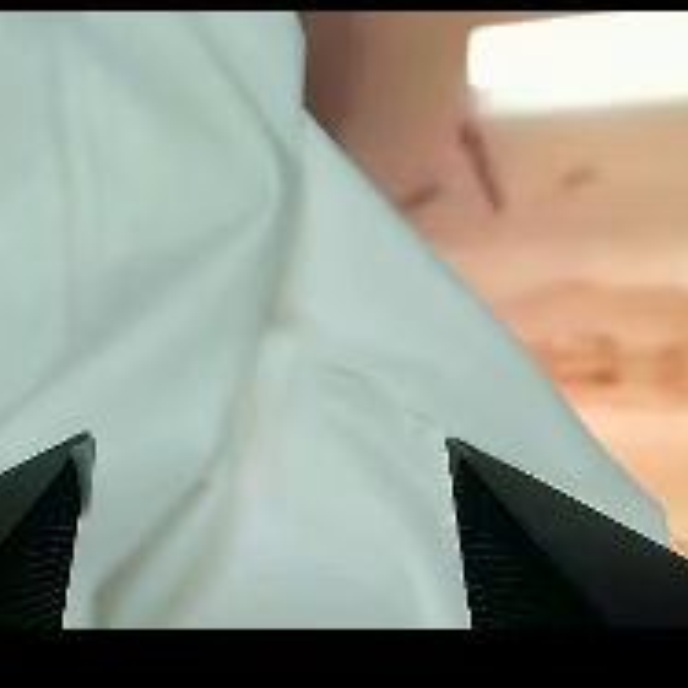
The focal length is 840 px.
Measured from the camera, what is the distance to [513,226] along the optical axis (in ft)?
1.142

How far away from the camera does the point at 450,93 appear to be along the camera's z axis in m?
0.351

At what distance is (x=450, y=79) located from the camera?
35.1cm

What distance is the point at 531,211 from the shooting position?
34.7cm

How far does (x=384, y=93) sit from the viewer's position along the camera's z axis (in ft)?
1.174

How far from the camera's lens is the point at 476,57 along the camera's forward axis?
350 millimetres

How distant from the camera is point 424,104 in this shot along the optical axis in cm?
35.4

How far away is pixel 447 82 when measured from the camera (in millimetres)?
352
